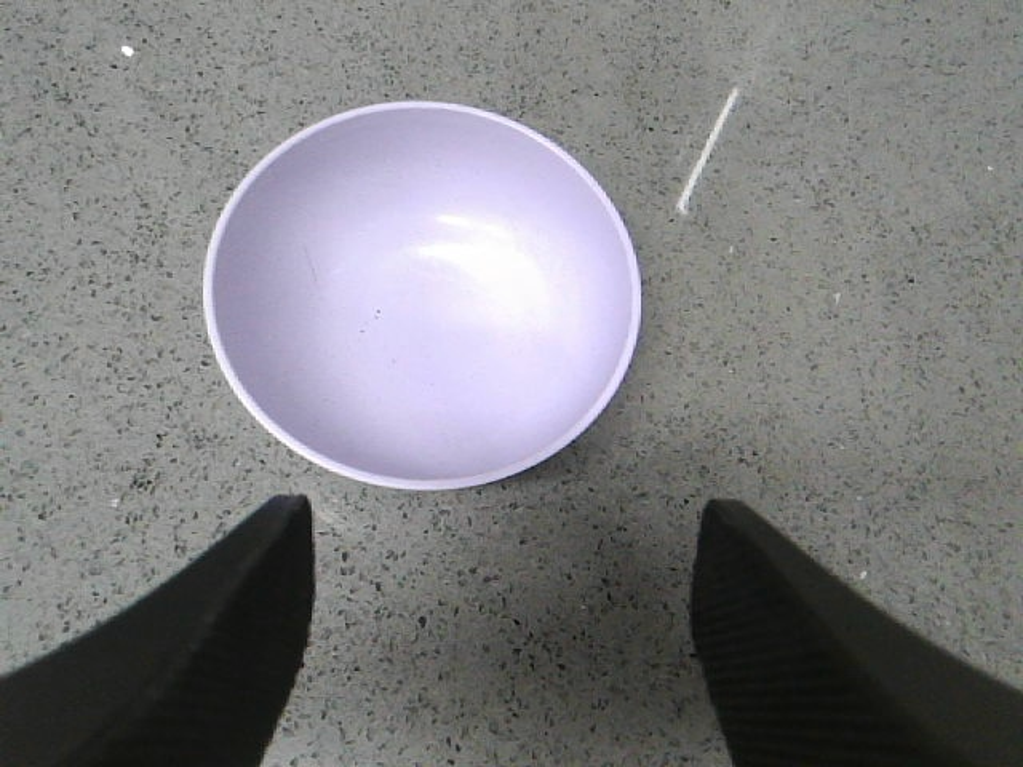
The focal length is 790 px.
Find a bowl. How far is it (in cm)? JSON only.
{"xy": [421, 302], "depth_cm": 29.4}
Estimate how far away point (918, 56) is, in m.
0.392
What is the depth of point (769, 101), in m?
0.370
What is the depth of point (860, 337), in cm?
32.6
